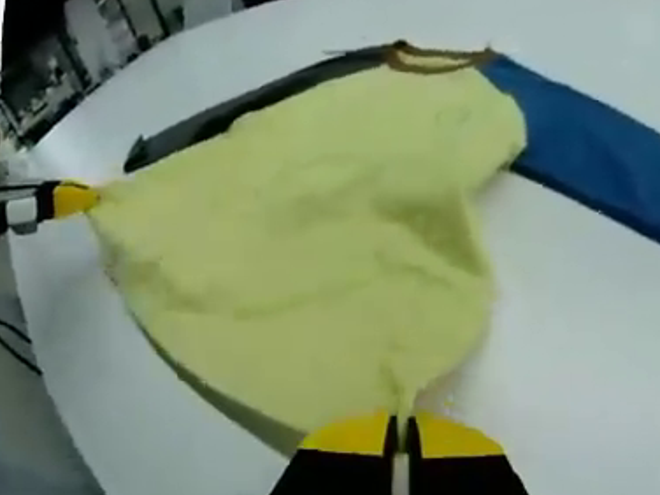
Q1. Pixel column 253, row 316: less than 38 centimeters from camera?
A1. yes

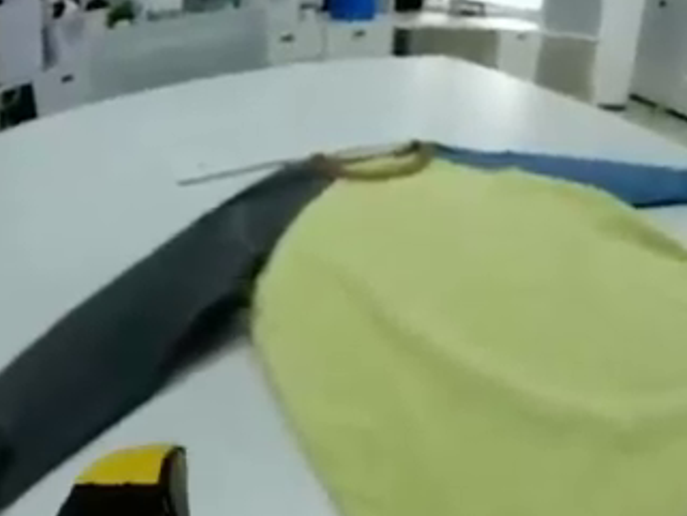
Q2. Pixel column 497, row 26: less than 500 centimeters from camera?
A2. yes

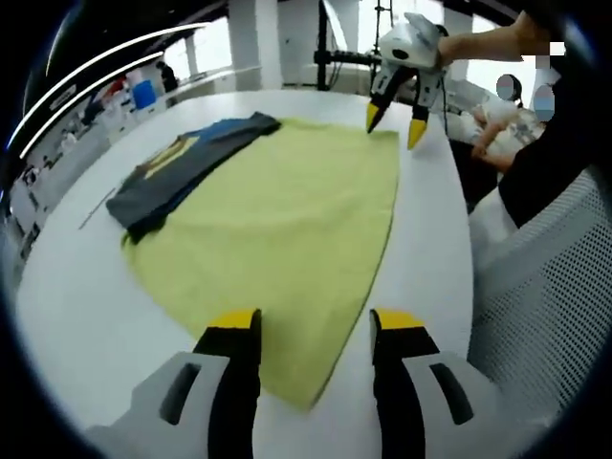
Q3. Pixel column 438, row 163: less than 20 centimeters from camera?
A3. no

